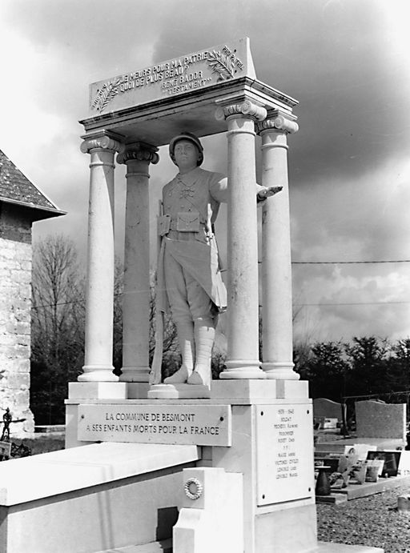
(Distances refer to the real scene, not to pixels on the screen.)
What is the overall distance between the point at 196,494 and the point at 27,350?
1785 centimetres

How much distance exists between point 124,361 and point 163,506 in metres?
2.32

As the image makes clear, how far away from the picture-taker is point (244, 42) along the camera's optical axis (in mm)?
7008

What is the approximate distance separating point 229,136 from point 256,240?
3.22ft

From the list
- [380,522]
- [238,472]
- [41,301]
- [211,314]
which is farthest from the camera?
[41,301]

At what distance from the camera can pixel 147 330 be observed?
331 inches

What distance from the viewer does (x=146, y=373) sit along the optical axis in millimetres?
8320

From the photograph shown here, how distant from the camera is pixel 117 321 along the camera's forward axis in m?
29.4

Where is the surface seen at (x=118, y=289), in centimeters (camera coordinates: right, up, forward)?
(-345, -51, 3098)

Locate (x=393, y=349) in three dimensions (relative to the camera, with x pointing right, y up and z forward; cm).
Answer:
(830, -321, 3397)

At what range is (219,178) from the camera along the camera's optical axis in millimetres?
7457

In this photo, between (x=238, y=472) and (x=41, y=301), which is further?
(x=41, y=301)

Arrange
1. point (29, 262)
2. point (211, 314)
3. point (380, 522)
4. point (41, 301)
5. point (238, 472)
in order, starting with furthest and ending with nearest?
point (41, 301)
point (29, 262)
point (380, 522)
point (211, 314)
point (238, 472)

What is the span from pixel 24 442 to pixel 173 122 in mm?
13388

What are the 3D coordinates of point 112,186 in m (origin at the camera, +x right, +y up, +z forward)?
(-0.98, 0.95, 8.14)

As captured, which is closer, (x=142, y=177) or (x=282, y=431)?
(x=282, y=431)

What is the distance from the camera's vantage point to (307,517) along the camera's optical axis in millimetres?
6898

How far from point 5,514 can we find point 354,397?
23677mm

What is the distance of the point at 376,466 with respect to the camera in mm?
14117

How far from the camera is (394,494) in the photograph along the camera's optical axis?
13.2 m

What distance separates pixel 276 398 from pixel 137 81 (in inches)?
136

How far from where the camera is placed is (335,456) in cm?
1574

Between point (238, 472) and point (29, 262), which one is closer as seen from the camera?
point (238, 472)
